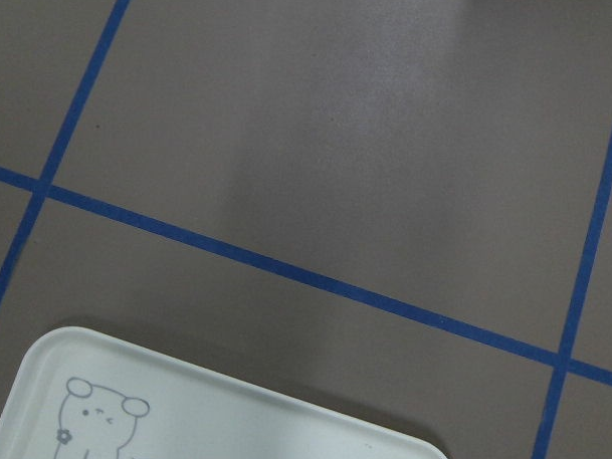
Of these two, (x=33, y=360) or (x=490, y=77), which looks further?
(x=490, y=77)

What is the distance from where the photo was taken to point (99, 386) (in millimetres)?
326

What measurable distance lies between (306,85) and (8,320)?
0.912ft

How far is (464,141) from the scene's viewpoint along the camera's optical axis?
14.12 inches

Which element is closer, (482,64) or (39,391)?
(39,391)

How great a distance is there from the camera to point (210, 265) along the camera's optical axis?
13.44 inches

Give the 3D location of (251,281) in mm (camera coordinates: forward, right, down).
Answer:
(341, -40, 38)

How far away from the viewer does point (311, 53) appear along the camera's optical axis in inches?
14.32

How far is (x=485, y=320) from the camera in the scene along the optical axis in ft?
1.123

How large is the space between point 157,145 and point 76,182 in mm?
65

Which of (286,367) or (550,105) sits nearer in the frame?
(286,367)

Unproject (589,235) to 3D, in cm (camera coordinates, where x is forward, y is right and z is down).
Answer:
(35.3, 21.7, 0.5)

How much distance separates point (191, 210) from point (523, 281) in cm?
25.4

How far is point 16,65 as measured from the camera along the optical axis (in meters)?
0.355

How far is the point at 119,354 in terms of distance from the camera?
329 mm

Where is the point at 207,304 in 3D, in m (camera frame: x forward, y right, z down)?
(0.338, -0.071, 0.055)

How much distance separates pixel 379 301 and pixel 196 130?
7.44 inches

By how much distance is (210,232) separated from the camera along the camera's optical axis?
0.344 meters

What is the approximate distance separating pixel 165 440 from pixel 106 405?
4.8 centimetres

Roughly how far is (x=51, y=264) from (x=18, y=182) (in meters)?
0.067

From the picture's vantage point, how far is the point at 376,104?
36.0 centimetres
